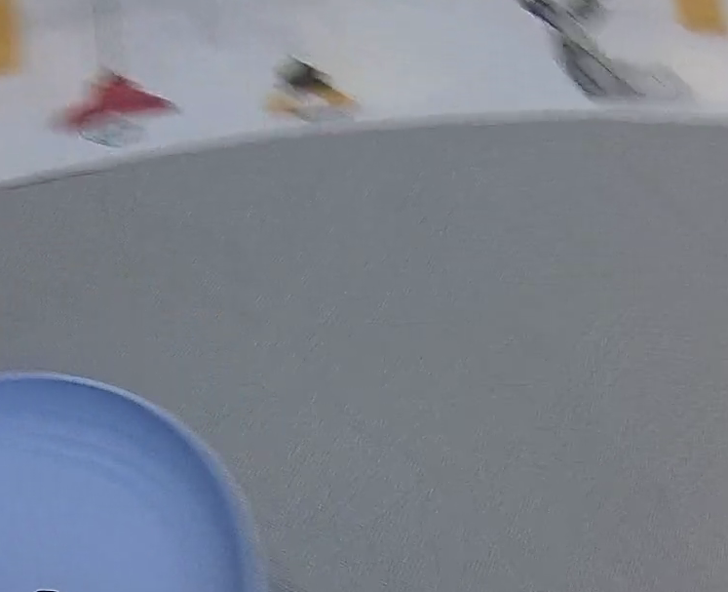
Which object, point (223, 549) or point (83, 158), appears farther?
point (83, 158)

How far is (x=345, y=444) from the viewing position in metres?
0.26

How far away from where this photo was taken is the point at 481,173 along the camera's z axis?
429 millimetres

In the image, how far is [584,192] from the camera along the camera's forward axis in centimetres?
41.4

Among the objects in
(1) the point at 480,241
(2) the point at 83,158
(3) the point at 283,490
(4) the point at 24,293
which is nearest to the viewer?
(3) the point at 283,490

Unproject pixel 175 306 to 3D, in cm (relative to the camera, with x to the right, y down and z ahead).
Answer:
(-8.5, 0.4, 32.3)

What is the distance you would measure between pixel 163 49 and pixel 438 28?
0.21 metres

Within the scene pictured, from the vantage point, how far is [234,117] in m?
0.50

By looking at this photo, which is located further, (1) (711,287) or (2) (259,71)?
(2) (259,71)

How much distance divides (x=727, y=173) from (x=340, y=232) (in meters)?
0.28

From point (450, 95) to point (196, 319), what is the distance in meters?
0.31

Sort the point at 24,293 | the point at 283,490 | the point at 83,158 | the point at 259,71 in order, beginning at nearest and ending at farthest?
the point at 283,490
the point at 24,293
the point at 83,158
the point at 259,71

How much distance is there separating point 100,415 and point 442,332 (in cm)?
14.4

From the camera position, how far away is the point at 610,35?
1.919 feet

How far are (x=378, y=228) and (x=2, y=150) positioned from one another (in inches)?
11.20

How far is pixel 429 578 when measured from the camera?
21.1cm

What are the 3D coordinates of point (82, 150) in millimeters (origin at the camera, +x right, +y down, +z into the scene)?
(-186, -104, 463)

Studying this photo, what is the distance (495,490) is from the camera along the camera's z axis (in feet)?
0.79

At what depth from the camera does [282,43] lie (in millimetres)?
533

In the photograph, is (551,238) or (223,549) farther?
(551,238)

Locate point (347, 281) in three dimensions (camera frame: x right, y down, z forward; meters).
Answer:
(-0.008, -0.007, 0.338)

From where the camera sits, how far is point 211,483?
8.32 inches

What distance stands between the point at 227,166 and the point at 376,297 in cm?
15.6
